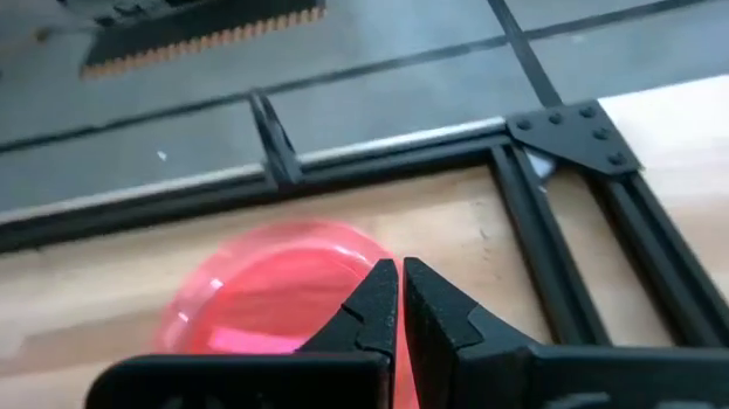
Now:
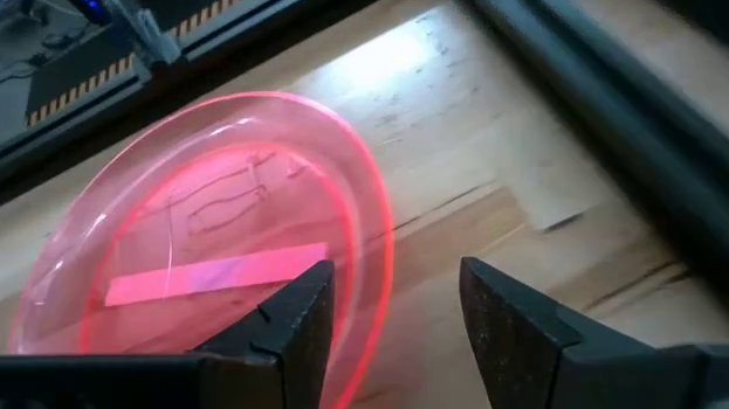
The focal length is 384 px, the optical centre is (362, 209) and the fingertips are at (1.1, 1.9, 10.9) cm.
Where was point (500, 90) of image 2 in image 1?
[515, 284]
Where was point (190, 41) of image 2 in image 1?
[307, 164]
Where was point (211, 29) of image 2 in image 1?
[324, 161]
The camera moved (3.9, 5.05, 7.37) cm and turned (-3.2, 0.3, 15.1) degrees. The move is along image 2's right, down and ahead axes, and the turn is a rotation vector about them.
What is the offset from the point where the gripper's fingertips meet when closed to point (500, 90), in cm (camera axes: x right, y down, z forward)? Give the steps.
In image 1: (515, 284)
Lens distortion: small
Corrected for the turn = (515, 284) rotated by (3.2, -0.3, -15.1) degrees = (523, 220)
Disparity in y = 220 - 90 = 130 px
Pixels from centre = 220 - 209 = 11 px
Depth = (focal length * move down - pixels from centre * move ahead) / disparity = (384 * 5.05 - 11 * 7.37) / 130 = (1939.2 - 81.07) / 130 = 1858.13 / 130 = 14.3 cm
Right of the camera = (x - centre x) * depth / focal length = (500 - 362) * 14.3 / 384 = 5.1 cm
Down from the camera = (y - centre y) * depth / focal length = (90 - 209) * 14.3 / 384 = -4.4 cm
Offset = (right, down, depth) - fingertips = (5.1, -4.4, 14.3) - (1.1, 1.9, 10.9) = (4.0, -6.3, 3.4) cm
Between the fingers? no
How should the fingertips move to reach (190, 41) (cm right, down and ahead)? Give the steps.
In image 1: (307, 164)
Lens distortion: small
Corrected for the turn = (307, 164) rotated by (3.2, -0.3, -15.1) degrees = (292, 159)
Disparity in y = 159 - 41 = 118 px
Pixels from centre = 159 - 209 = -50 px
Depth = (focal length * move down - pixels from centre * move ahead) / disparity = (384 * 5.05 - (-50) * 7.37) / 118 = (1939.2 - (-368.5)) / 118 = 2307.7 / 118 = 19.6 cm
Right of the camera: about -8.9 cm
Down from the camera: about -8.7 cm
Offset = (right, down, depth) - fingertips = (-8.9, -8.7, 19.6) - (1.1, 1.9, 10.9) = (-10.0, -10.6, 8.7) cm
Between the fingers? no
